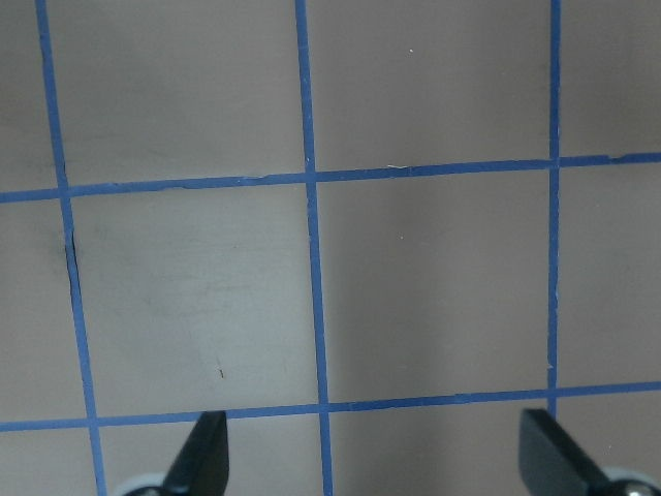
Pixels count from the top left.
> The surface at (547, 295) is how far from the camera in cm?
Roughly 48.8 cm.
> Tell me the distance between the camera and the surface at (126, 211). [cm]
Maybe 46.9 cm.
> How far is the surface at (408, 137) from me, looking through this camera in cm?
It's roughly 46.6 cm from the lens.
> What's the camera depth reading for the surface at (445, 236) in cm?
47.9 cm.
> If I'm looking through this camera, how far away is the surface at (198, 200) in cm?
That's 46.9 cm.
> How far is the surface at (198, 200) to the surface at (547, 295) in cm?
approx 36.4 cm
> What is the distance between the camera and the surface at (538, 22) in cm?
Somewhere near 45.4 cm.
